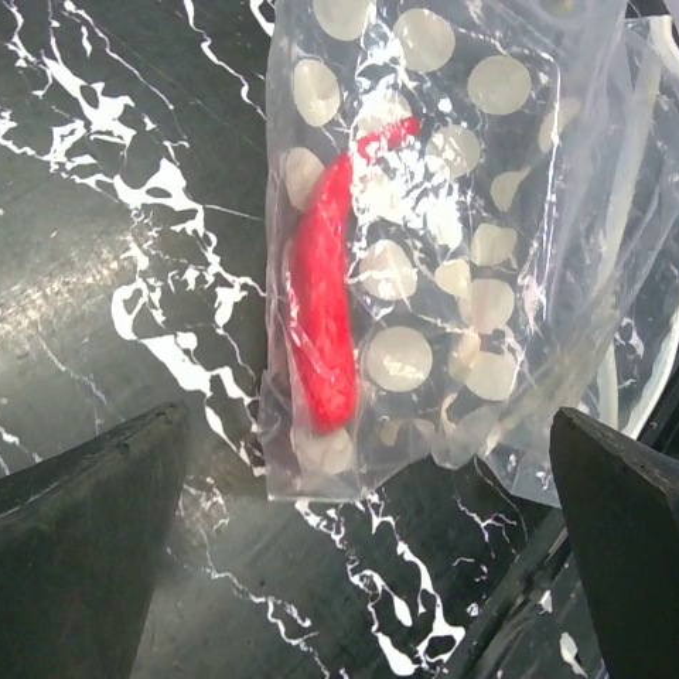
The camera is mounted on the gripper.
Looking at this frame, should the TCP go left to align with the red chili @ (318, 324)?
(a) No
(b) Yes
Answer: (b)
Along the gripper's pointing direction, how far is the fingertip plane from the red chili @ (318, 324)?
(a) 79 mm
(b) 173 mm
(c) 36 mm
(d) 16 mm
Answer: (a)
